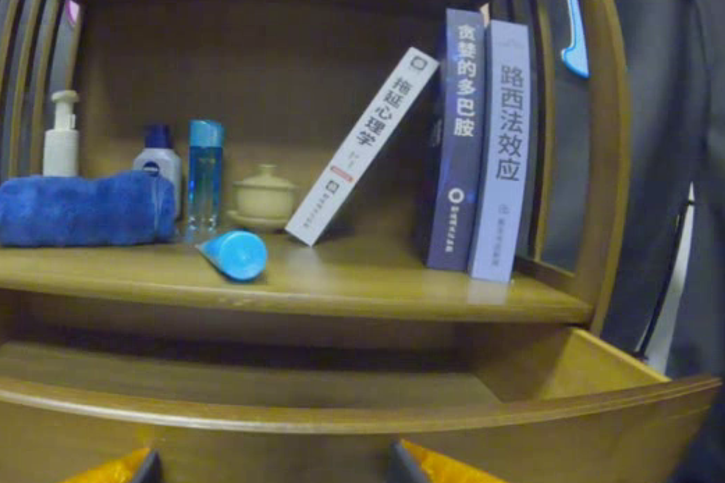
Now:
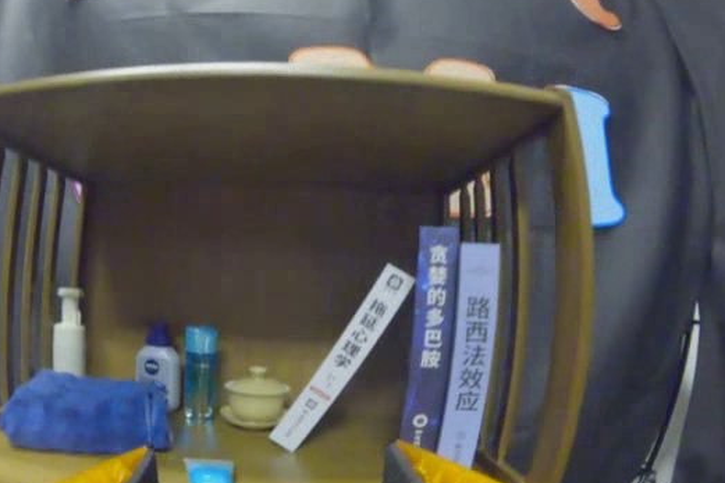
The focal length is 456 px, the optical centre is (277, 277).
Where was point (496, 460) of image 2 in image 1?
[533, 257]
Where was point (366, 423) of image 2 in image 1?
[379, 236]
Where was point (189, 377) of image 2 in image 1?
[192, 178]
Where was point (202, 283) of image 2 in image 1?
[204, 95]
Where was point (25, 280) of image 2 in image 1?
[18, 90]
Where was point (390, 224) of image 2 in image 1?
[402, 43]
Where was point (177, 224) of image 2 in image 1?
[177, 39]
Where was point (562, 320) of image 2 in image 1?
[604, 88]
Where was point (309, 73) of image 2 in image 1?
out of view
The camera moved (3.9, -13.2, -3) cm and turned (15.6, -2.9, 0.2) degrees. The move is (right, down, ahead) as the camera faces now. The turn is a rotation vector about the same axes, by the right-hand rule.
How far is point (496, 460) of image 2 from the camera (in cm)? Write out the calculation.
Match in image 1: (533, 257)
Lens distortion: too large to triangulate
Depth by eye ≈ 37.5 cm
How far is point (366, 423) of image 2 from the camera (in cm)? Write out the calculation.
Match in image 1: (379, 236)
Lens distortion: too large to triangulate
Depth by eye ≈ 52.1 cm
